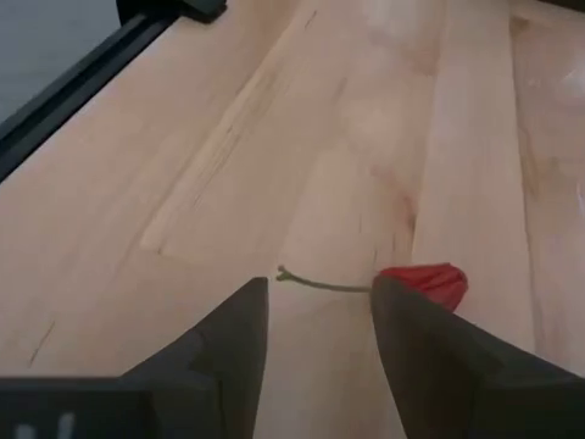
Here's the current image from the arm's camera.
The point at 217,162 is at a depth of 16.2 cm.
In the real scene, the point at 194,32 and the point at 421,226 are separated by 16.3 cm, point to point.
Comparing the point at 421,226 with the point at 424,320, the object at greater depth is the point at 421,226.
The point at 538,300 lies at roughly 14.3 cm from the camera.
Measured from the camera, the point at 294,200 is 15.5 cm away.
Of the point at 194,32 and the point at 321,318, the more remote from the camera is the point at 194,32.
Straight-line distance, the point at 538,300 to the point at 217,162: 13.2 cm.
